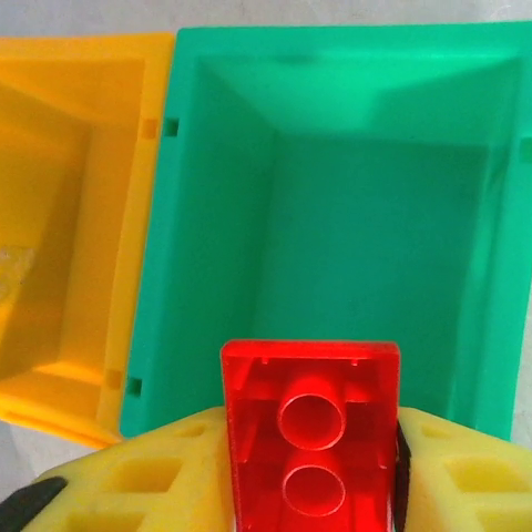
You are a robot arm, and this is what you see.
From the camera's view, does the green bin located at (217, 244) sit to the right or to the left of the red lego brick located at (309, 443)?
left
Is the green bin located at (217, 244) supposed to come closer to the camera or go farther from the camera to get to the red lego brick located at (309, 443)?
closer
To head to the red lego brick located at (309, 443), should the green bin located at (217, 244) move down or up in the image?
down
